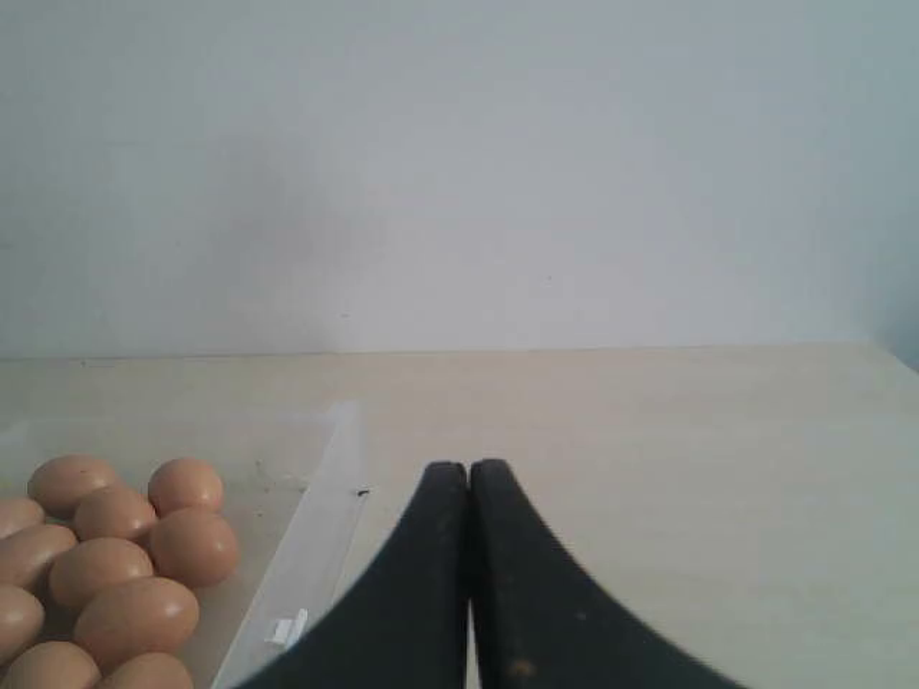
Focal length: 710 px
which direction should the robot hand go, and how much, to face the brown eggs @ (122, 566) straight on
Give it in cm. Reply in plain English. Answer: In the wrist camera view, aligning the jaws with the brown eggs @ (122, 566) takes a move of 18.0 cm left and 18.9 cm down.
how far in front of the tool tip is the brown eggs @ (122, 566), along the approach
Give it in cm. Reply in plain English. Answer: The fingertips would come level with the brown eggs @ (122, 566) after a forward move of 21.7 cm.
